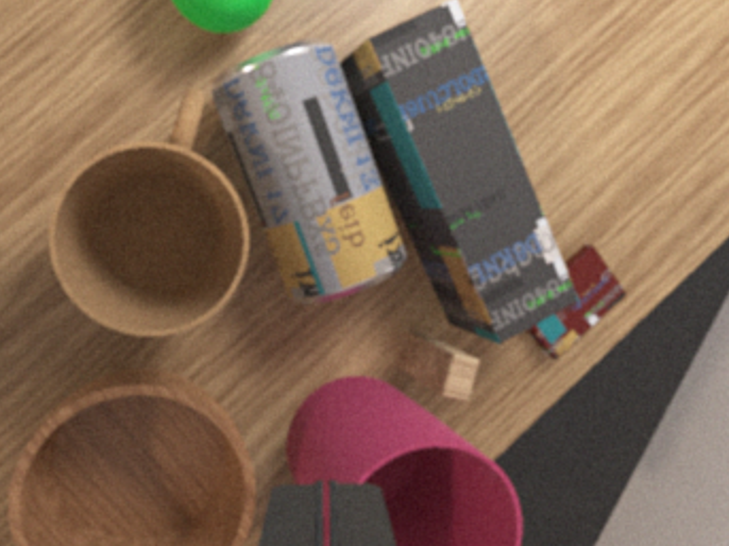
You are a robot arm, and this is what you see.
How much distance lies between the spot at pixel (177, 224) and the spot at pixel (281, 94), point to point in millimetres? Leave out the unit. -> 99
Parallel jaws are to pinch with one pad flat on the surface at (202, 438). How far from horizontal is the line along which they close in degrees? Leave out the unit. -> 90
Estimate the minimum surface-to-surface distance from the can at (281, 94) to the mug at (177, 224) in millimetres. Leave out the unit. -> 7
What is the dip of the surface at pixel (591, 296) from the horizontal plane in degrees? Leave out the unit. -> 0
